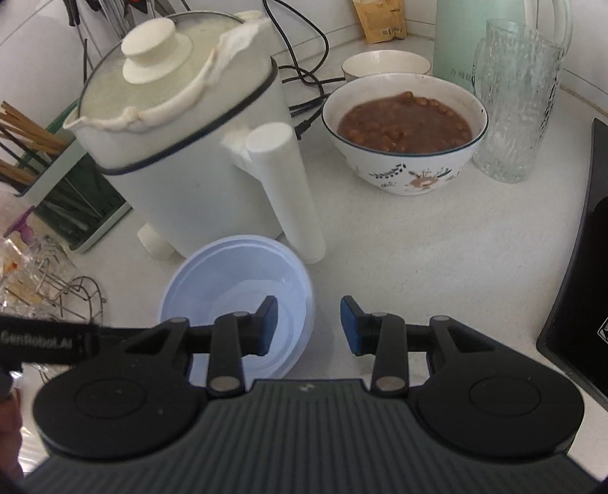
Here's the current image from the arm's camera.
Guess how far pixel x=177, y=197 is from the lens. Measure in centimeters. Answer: 17.6 cm
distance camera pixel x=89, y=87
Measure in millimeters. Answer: 165 mm
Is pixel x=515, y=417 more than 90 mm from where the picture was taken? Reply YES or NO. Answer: NO
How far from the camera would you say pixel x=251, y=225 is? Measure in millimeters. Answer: 223 mm
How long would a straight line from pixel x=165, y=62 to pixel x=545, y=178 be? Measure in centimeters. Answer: 38.0 cm
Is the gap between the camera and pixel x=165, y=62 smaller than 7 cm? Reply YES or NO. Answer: NO
